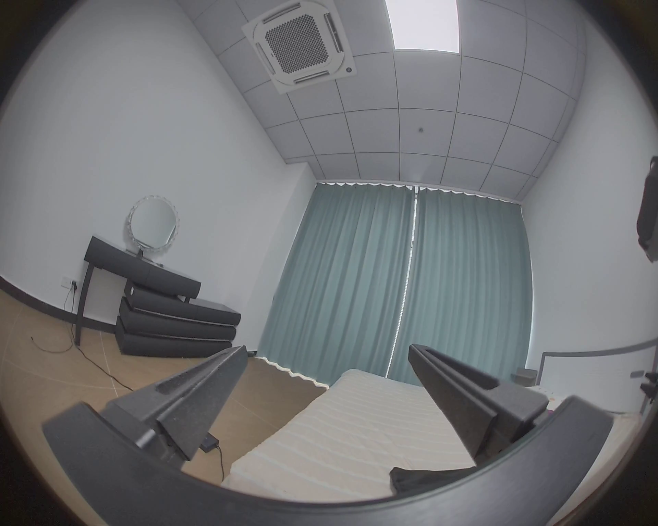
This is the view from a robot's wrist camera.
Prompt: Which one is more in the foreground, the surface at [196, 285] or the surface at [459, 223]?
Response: Looking at the surface at [196, 285] and the surface at [459, 223], the camera sits closer to the surface at [196, 285].

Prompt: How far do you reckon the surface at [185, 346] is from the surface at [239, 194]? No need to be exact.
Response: As the crow flies, the surface at [185, 346] to the surface at [239, 194] is 1.8 metres.

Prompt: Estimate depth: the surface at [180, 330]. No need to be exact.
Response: The surface at [180, 330] is at a depth of 1.2 metres.

